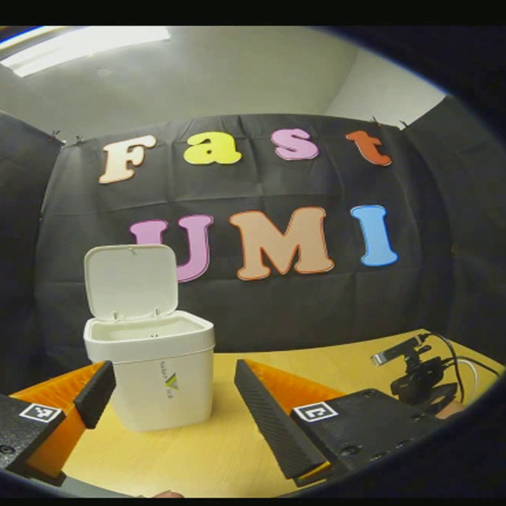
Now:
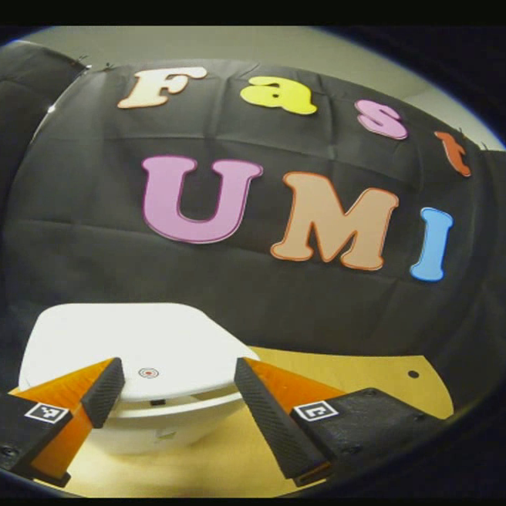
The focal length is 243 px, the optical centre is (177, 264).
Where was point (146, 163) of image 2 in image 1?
[132, 229]
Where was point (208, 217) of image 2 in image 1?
[185, 261]
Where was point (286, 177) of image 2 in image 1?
[231, 219]
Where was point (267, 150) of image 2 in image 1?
[212, 201]
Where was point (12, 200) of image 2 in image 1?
[33, 268]
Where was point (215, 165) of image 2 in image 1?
[180, 222]
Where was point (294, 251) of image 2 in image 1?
[255, 272]
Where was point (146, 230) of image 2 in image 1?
hidden
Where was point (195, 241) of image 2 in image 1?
[181, 281]
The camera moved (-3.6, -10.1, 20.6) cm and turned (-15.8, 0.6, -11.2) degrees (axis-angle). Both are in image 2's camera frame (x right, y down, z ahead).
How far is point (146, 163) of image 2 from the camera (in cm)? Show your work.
In image 1: (132, 229)
Lens distortion: too large to triangulate
Depth: about 62.8 cm
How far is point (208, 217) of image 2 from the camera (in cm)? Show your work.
In image 1: (185, 261)
Lens distortion: too large to triangulate
Depth: about 62.5 cm
